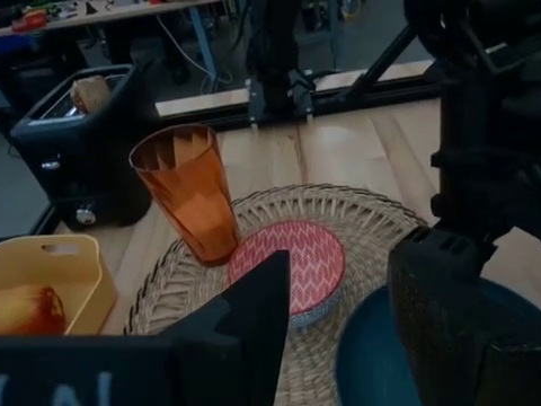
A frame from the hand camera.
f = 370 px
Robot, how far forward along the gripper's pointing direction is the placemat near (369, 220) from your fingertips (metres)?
around 0.353 metres
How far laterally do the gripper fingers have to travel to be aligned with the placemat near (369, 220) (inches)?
2.5 inches right
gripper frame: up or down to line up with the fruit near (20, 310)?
down
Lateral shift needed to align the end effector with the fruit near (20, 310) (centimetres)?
30.9 centimetres left
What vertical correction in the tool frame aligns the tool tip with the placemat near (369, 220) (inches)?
5.0 inches down
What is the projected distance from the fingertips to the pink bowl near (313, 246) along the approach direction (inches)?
around 9.9 inches
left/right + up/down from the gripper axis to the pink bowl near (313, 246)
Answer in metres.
0.010 metres left, 0.115 metres down
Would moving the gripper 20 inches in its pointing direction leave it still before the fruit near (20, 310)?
nope
